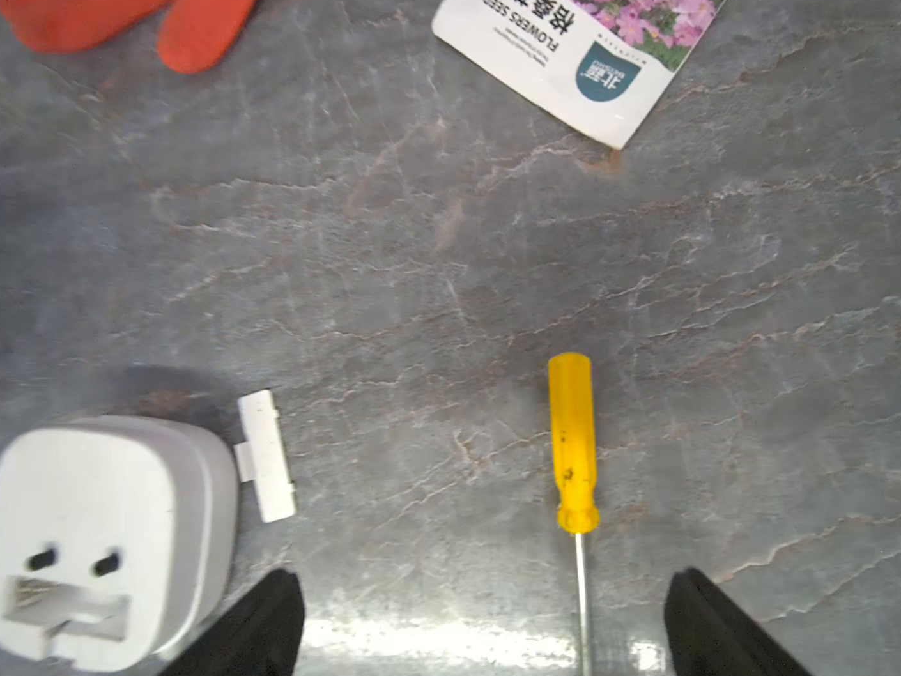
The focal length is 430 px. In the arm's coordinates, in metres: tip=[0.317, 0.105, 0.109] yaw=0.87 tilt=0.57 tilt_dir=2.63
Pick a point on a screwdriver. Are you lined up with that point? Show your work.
Screwdriver: at (572, 407)
Going straight down, the gripper lands at: (508, 496)
Gap right in the image ≈ 0.027 m
Gap up in the image ≈ 0.037 m
Image right, in the arm's axes = (cos(yaw), sin(yaw)) = (cos(0.87), sin(0.87)) = (0.645, 0.764)
Image up, in the arm's axes = (-sin(yaw), cos(yaw)) = (-0.764, 0.645)
Move = gap right × image right + gap up × image up = 0.027 × (0.645, 0.764) + 0.037 × (-0.764, 0.645) = (-0.011, 0.044) m
Goal = tip + move = (0.317, 0.105) + (-0.011, 0.044) = (0.306, 0.149) m
Length of the move = √((-0.011)² + 0.044²) = 0.045 m
Lined up (within 0.02 m)? 0.045 ≥ 0.02, so no
